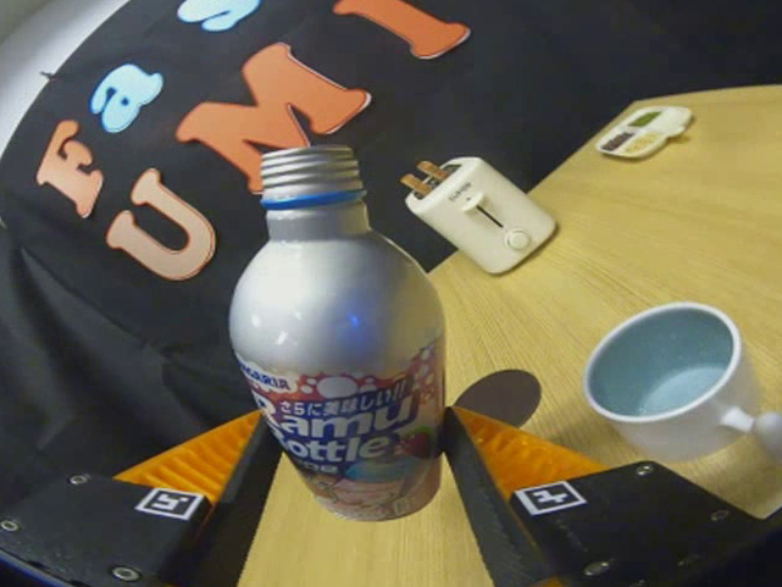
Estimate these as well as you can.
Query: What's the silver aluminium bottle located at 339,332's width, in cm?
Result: 6.3cm
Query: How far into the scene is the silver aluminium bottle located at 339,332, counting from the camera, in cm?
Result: 10.0cm
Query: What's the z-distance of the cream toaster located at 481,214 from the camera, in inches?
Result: 19.8in
